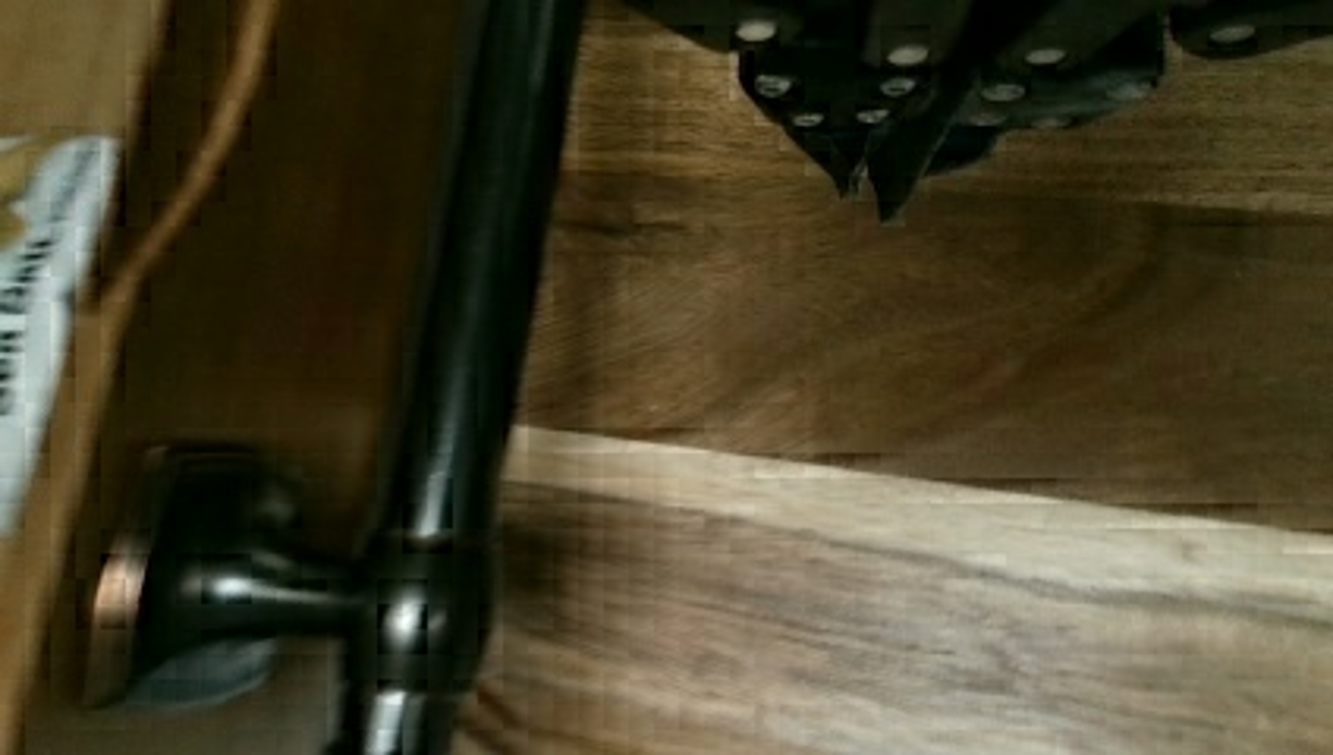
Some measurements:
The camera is 24.2cm above the countertop.
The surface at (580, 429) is 0.0cm above the countertop.
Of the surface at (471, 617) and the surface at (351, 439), the surface at (471, 617) is higher.
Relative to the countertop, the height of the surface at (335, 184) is 4.8cm.
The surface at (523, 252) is 6.5cm above the countertop.
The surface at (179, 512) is 8.3cm above the countertop.
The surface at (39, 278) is 6.5cm above the countertop.
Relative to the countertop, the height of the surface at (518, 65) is 6.9cm.
